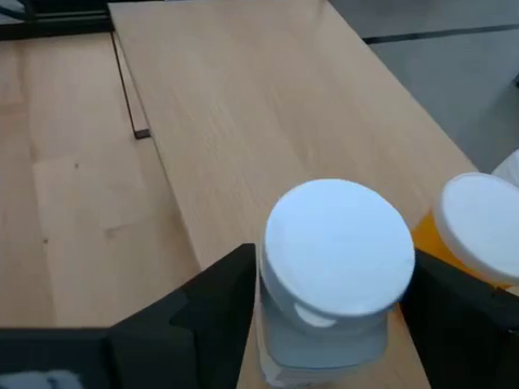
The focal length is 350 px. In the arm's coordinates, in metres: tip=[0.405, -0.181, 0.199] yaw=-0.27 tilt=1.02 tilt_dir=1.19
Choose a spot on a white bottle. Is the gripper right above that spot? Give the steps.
White bottle: at (337, 269)
Spot straight below the gripper: (324, 256)
Error right in the image ~ -0.005 m (measured in the arm's xy plane; from this camera angle, the point appears right of the landing spot)
Error up in the image ~ -0.017 m
Image right, in the arm's axes = (cos(yaw), sin(yaw)) = (cos(-0.27), sin(-0.27)) = (0.964, -0.267)
Image up, in the arm's axes = (-sin(yaw), cos(yaw)) = (0.267, 0.964)
Move = error right * image right + error up * image up = -0.005 * (0.964, -0.267) + (-0.017) * (0.267, 0.964) = (-0.009, -0.015) m
Target = tip + move = (0.405, -0.181) + (-0.009, -0.015) = (0.396, -0.196) m
Distance to move = sqrt((-0.009)**2 + (-0.015)**2) = 0.017 m
Lined up (within 0.02 m)? 0.017 < 0.02, so yes
